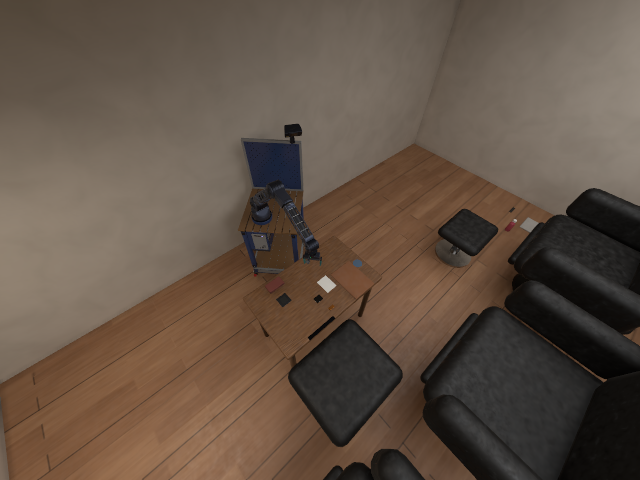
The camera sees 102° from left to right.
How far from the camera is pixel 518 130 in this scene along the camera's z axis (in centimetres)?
365.8

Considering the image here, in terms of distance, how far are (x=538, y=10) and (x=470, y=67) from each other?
2.755 feet

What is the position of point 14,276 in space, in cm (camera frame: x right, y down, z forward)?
(-227.5, 27.2, 194.9)

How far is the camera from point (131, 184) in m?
2.10

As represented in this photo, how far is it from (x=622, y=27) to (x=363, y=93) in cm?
255.4

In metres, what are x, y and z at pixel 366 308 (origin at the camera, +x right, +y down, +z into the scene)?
(0.514, 0.757, 2.892)

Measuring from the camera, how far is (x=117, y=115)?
1784 millimetres

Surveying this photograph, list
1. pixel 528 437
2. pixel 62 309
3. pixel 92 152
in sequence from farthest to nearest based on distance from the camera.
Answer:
pixel 62 309 > pixel 92 152 > pixel 528 437

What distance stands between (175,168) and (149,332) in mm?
1703

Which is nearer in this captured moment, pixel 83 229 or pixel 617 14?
pixel 83 229

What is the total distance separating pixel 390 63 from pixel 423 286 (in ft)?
9.09

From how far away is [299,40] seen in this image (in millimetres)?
2313

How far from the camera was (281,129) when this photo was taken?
9.057ft

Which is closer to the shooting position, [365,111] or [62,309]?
[62,309]

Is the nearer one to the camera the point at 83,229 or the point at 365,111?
the point at 83,229

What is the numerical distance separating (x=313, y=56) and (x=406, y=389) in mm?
3241

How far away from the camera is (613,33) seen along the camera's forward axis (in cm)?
264.5

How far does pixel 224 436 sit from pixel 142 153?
7.786 ft

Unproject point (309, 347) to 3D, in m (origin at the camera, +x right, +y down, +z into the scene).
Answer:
(-0.105, 1.077, 2.623)

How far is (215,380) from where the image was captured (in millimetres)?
2425

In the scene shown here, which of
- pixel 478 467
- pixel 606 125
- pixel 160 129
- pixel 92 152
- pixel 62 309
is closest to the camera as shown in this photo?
pixel 478 467

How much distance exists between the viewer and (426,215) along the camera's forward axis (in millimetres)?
3807

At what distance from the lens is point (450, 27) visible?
3.62 metres
